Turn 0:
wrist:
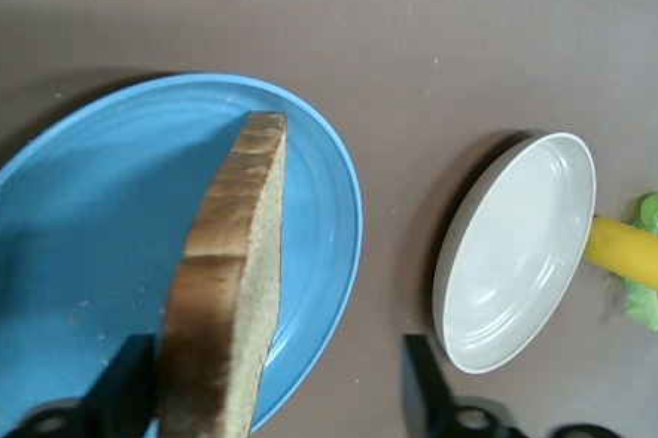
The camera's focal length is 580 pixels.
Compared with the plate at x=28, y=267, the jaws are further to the right in the image.
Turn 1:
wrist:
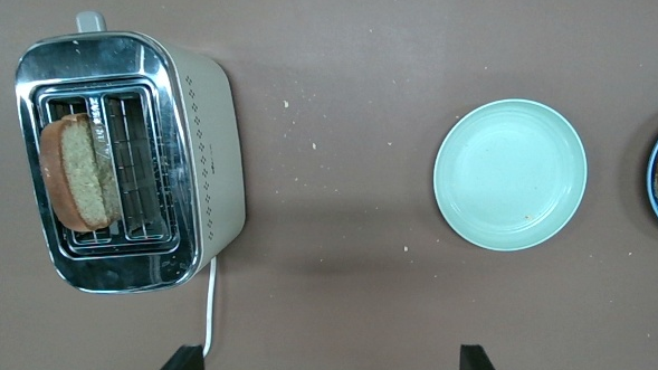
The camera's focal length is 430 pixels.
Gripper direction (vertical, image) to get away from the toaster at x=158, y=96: down.
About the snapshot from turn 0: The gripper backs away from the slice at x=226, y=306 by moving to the right.
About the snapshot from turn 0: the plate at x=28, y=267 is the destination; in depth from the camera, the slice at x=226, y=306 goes farther
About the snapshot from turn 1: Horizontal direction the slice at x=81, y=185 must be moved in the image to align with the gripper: right.
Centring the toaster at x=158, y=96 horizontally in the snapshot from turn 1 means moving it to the right.
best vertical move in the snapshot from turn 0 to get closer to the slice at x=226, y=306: up
